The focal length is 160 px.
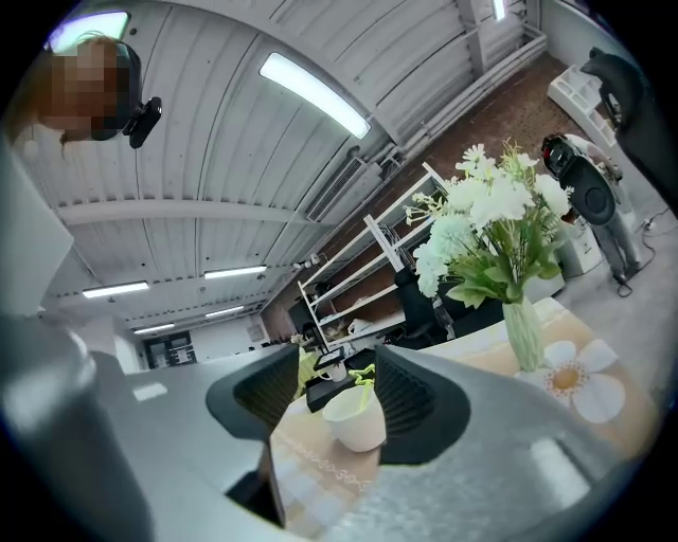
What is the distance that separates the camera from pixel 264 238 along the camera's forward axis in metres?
2.90

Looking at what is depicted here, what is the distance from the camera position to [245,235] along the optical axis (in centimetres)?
256.0

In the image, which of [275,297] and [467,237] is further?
[275,297]

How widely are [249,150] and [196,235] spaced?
1518mm

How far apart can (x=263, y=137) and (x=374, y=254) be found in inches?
92.32

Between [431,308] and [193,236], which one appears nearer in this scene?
[431,308]

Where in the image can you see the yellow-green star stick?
[366,382]

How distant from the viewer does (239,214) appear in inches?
74.23

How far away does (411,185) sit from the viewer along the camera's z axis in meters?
2.25

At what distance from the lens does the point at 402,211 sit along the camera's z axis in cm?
210.2

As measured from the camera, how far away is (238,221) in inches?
87.36

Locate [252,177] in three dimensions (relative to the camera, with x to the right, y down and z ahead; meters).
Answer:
(-1.050, -1.127, 1.704)

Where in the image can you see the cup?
(355, 422)

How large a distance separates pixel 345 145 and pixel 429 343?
2477 millimetres

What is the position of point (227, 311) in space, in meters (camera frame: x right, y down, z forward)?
(-3.251, 1.317, 4.110)

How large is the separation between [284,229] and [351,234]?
1.26 metres

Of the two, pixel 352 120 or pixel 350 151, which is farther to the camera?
pixel 350 151

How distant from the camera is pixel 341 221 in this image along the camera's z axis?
305.7cm

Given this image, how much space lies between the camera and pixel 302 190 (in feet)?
7.58
